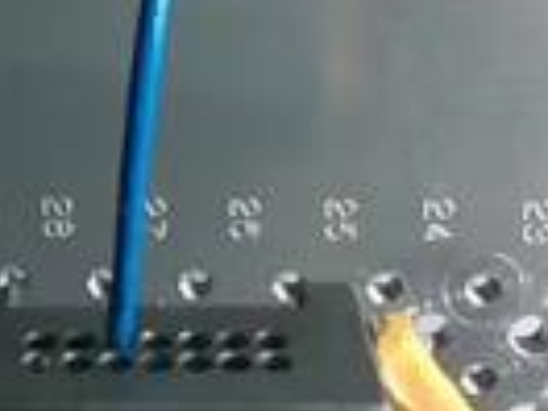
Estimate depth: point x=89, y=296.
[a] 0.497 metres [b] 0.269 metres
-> [b] 0.269 metres
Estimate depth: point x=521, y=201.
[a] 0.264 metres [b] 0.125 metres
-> [a] 0.264 metres
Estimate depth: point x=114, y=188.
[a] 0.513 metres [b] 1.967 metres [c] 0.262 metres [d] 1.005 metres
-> [c] 0.262 metres
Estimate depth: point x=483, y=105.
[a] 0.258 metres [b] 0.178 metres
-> [a] 0.258 metres
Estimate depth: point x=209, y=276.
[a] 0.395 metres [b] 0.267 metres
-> [b] 0.267 metres
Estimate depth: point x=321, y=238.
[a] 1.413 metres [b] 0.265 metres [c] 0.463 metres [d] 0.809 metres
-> [b] 0.265 metres
